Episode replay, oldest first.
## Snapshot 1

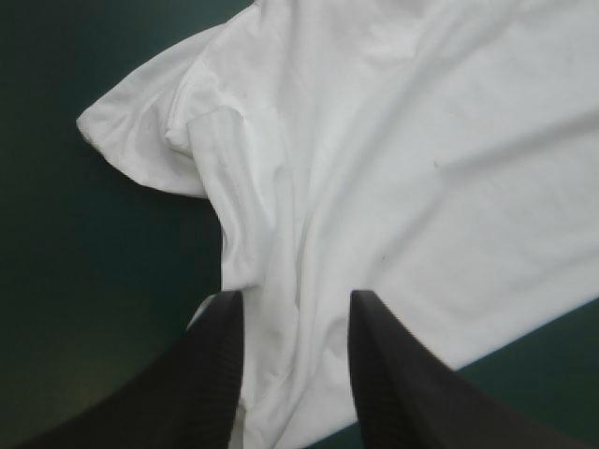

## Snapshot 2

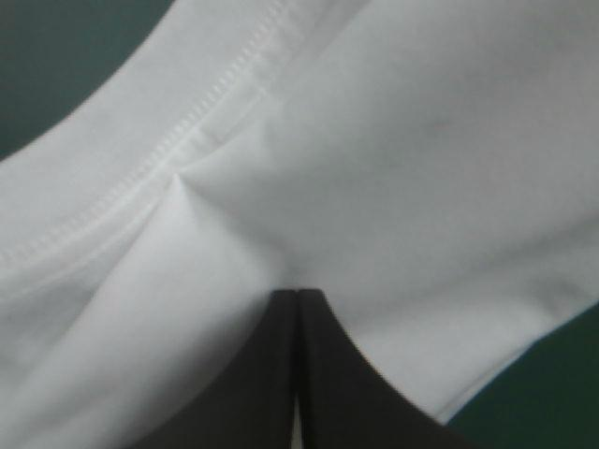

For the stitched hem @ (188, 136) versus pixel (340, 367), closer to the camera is pixel (340, 367).
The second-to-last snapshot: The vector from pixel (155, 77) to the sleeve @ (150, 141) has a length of 5.0 centimetres.
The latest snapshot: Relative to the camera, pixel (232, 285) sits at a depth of 12.3 centimetres.
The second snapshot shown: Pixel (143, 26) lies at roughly 12.1 centimetres from the camera.
